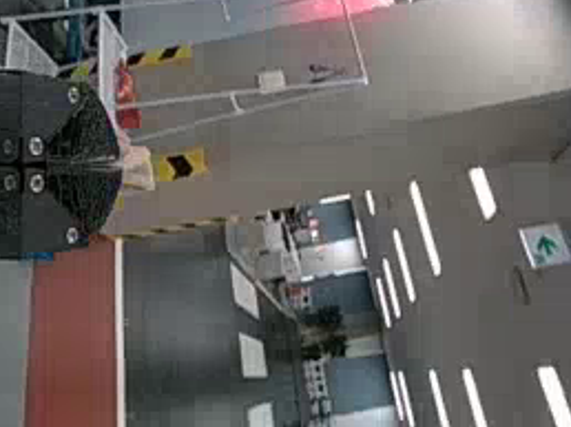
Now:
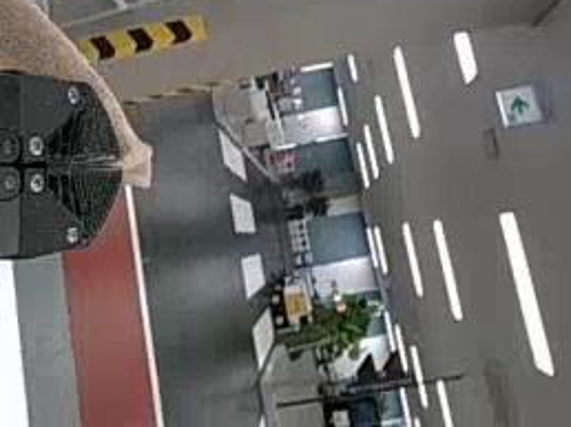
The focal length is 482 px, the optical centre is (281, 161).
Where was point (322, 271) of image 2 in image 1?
[340, 421]
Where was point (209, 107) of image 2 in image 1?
[220, 238]
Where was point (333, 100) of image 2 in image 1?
[351, 232]
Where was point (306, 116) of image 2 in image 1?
[323, 247]
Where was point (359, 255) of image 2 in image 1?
[382, 404]
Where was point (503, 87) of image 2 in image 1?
[525, 224]
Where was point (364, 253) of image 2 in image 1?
[387, 402]
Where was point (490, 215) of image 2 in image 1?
[528, 368]
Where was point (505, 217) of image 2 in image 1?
[545, 373]
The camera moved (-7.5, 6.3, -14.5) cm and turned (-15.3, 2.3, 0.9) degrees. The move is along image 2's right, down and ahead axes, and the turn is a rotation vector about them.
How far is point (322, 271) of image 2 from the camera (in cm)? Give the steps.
In image 1: (340, 421)
Lens distortion: small
Corrected for the turn = (340, 421) rotated by (15.3, -2.3, -0.9) degrees = (318, 271)
Parallax in x = 318 - 322 = -4 px, too small to triangulate
Estimated depth ≈ 1122.6 cm
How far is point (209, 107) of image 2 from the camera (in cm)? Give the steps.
In image 1: (220, 238)
Lens distortion: small
Corrected for the turn = (220, 238) rotated by (15.3, -2.3, -0.9) degrees = (201, 110)
Parallax in x = 201 - 209 = -8 px, too small to triangulate
Estimated depth ≈ 657.7 cm
